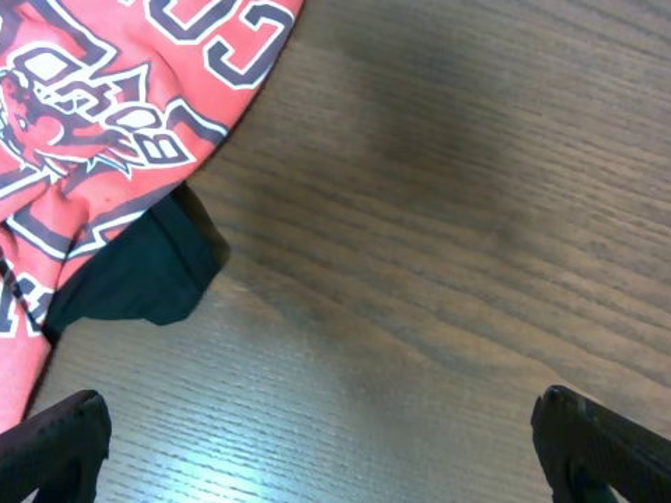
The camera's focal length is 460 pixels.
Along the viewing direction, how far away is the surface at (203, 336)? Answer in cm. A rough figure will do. 21 cm.
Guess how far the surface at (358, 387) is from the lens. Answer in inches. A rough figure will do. 9 in.
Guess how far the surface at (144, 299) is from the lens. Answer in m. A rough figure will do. 0.20 m.
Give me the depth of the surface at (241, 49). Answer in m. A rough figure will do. 0.22 m.
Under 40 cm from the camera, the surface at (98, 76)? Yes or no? Yes.
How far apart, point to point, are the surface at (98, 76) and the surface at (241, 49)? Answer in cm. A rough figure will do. 7 cm.
